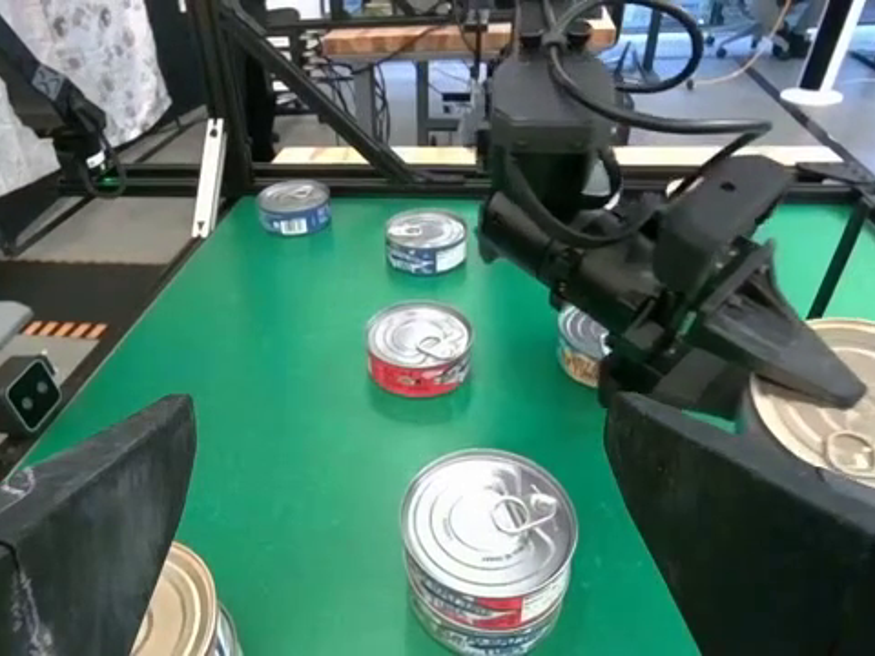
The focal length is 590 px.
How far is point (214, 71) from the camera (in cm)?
72.6
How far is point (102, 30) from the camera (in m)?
3.156
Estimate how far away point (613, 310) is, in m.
0.320
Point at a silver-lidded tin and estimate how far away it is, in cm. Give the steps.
Position in the image: (294, 201)
Edge pixels: (259, 207), (329, 207)
Apparent size = 329 - 259 = 70 px
Physical size ~ 8.3 cm
Depth = focal length * physical size / apparent size = 590 * 8.3 / 70 = 70.0 cm
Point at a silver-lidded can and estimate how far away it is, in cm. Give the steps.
Position in the image: (489, 512)
Edge pixels: (403, 539), (576, 539)
Apparent size = 576 - 403 = 173 px
Physical size ~ 8.3 cm
Depth = focal length * physical size / apparent size = 590 * 8.3 / 173 = 28.3 cm
